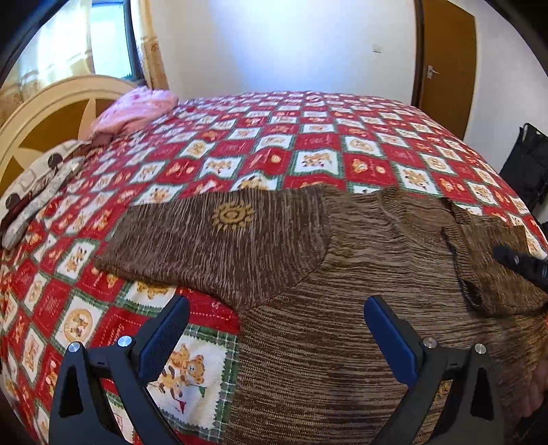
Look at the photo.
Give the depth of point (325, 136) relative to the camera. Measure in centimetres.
40.7cm
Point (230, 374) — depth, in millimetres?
132mm
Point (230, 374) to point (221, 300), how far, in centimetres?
6.7cm
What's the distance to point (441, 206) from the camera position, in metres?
0.245m
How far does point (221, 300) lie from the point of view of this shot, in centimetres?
17.6cm
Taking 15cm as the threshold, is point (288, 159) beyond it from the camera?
Yes
